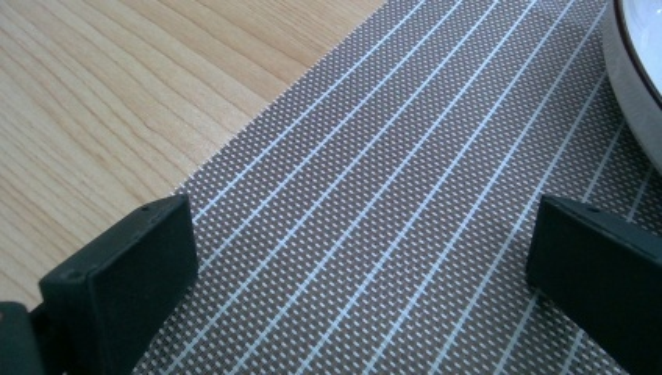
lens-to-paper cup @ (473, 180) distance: not found
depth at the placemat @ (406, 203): 10.4 centimetres
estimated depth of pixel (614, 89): 9.7 centimetres
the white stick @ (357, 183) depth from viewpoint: not in frame
